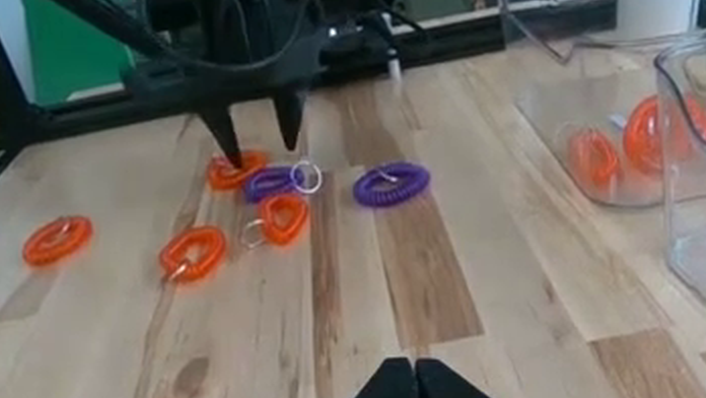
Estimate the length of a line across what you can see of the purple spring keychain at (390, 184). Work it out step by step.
Real size ≈ 5.6 cm
Endpoints: (354, 184), (427, 184)
Size in pixels = 427 - 354 = 73 px
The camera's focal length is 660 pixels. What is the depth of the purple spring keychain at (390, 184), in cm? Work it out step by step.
Depth = focal length · real size / size in pixels = 660 · 5.6 / 73 = 50.6 cm
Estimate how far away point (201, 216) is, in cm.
51.7
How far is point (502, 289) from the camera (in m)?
0.367
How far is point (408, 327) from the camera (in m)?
0.353
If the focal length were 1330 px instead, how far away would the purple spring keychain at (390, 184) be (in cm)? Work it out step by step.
Depth = focal length · real size / size in pixels = 1330 · 5.6 / 73 = 102.0 cm
